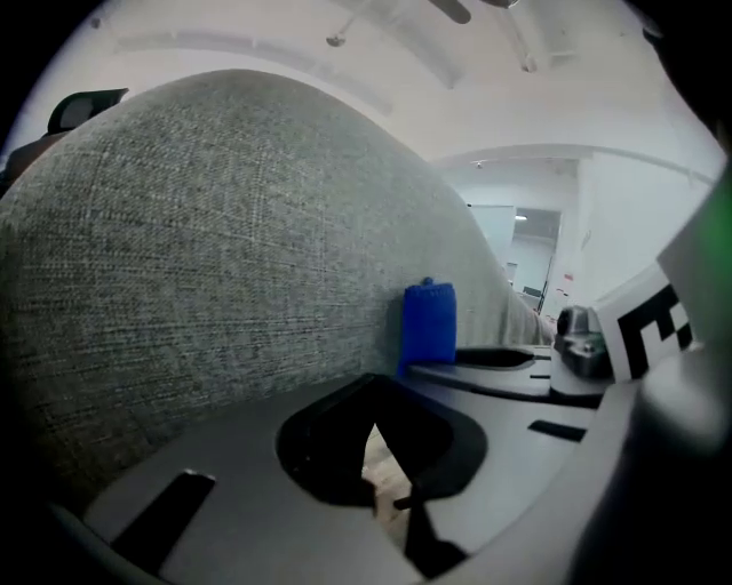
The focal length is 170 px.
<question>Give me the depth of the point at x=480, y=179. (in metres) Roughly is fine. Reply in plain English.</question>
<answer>The camera depth at the point at x=480, y=179 is 2.9 m.</answer>
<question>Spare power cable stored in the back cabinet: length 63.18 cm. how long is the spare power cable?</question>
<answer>63.18 cm</answer>
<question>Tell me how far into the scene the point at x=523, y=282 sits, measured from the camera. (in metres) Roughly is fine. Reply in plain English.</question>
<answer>The distance from the camera to the point at x=523, y=282 is 4.8 m.</answer>
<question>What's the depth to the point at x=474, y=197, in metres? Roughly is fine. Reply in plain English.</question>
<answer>The camera's distance to the point at x=474, y=197 comes out to 3.2 m.</answer>
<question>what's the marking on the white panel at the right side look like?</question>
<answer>It's a blocky black-and-white pattern, like part of a fiducial marker.</answer>
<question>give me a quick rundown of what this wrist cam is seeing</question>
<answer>A big grey woven surface fills much of the left and centre, with a small blue item resting against it. Metallic gripper parts with black cutouts sit in the foreground. Behind is a bright white room with an opening through to another area.</answer>
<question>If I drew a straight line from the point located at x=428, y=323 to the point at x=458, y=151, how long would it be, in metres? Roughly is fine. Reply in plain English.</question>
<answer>A string stretched from the point located at x=428, y=323 to the point at x=458, y=151 would measure 2.5 m.</answer>
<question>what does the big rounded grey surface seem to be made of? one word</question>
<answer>Fabric</answer>
